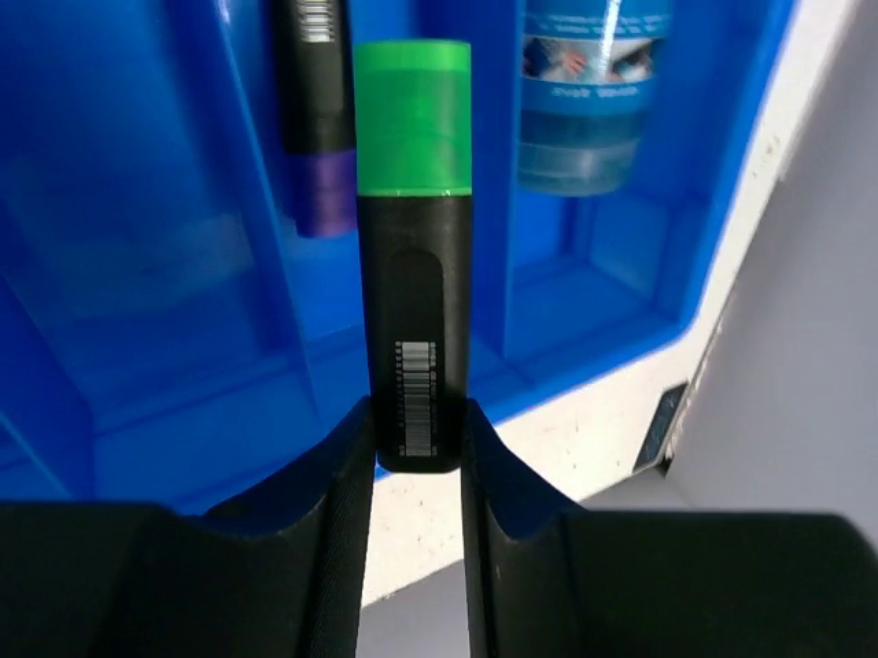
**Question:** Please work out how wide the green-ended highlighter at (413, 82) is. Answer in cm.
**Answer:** Roughly 2.4 centimeters.

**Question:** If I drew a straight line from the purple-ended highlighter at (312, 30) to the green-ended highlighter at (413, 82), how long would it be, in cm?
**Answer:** roughly 8.4 centimeters

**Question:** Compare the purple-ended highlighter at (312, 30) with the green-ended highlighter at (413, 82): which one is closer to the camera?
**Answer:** Closer: the green-ended highlighter

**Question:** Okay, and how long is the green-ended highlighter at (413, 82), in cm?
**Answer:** It's 9.7 centimeters long.

